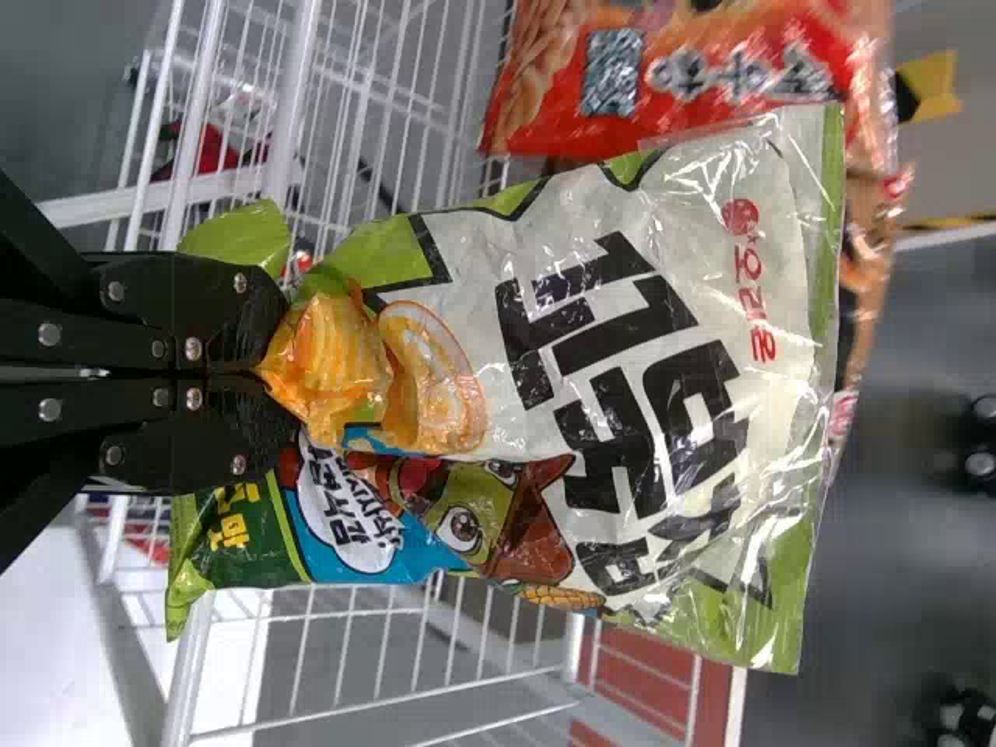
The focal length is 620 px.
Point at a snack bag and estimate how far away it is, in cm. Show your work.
Pixel: (603, 77)
Endpoints: (495, 86), (887, 86)
Apparent size = 887 - 495 = 392 px
Physical size: about 21.2 cm
Depth = focal length * physical size / apparent size = 620 * 21.2 / 392 = 33.5 cm
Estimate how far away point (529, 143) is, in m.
0.356
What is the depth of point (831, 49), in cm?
31.1
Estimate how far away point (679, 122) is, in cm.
32.9
